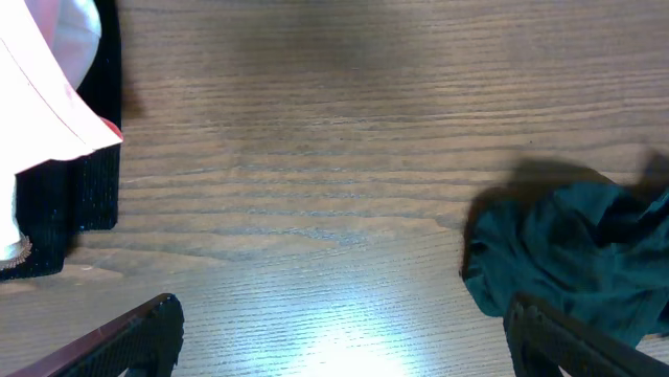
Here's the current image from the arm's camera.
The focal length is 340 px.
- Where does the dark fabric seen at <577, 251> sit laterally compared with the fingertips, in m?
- right: 0.187 m
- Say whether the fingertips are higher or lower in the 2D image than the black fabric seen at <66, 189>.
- lower
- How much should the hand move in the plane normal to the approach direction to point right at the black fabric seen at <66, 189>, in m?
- left: 0.178 m, then down: 0.025 m
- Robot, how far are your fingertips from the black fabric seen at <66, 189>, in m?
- 0.221 m
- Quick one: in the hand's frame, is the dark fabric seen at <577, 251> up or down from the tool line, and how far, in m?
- down: 0.086 m
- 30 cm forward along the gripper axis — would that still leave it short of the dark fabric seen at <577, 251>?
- no
